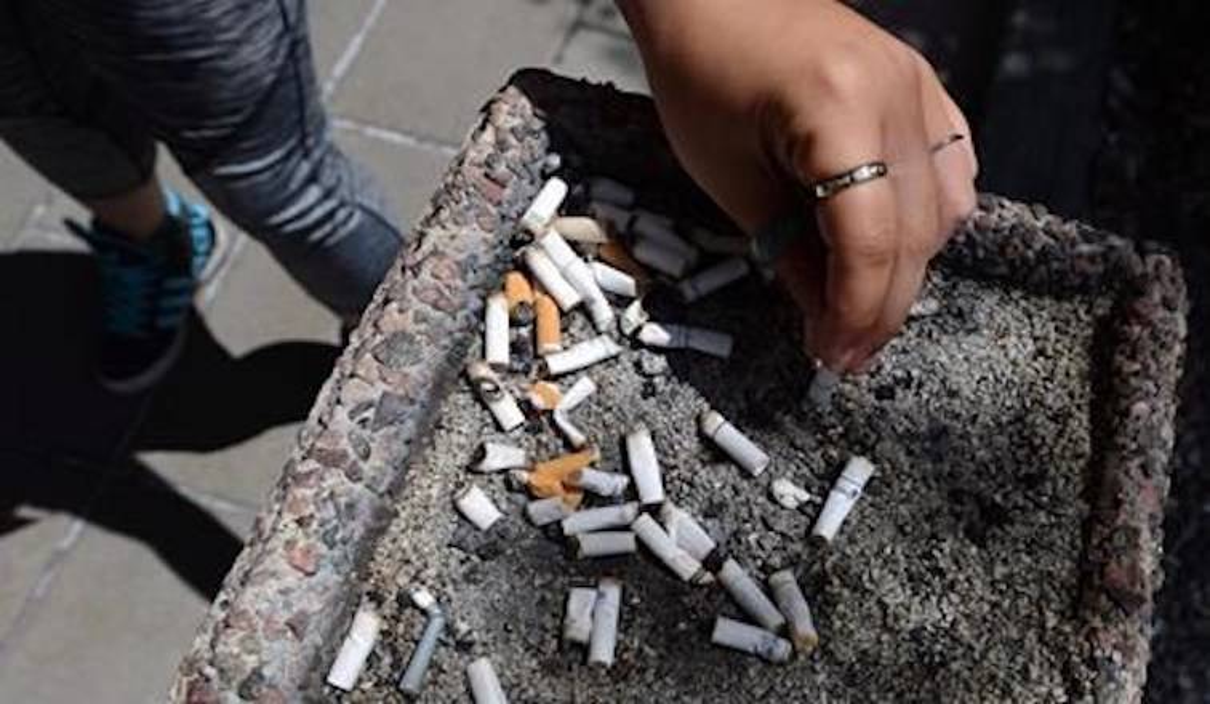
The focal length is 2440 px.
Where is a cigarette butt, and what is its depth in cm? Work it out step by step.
Position in the image: (356, 648)
Edges: (338, 688), (372, 608)
Size in pixels = sqrt((372 - 338)^2 + (688 - 608)^2) = 87 px
Physical size: about 2.6 cm
Distance from the camera = focal length * physical size / size in pixels = 2440 * 2.6 / 87 = 72.9 cm
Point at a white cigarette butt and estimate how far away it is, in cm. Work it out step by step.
Position in the image: (687, 338)
Edges: (639, 332), (733, 344)
Size in pixels = sqrt((733 - 639)^2 + (344 - 332)^2) = 95 px
Physical size: about 3.1 cm
Distance from the camera = focal length * physical size / size in pixels = 2440 * 3.1 / 95 = 79.6 cm
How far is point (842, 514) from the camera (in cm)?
76.5
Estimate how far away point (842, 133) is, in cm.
71.2
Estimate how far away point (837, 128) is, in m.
0.712
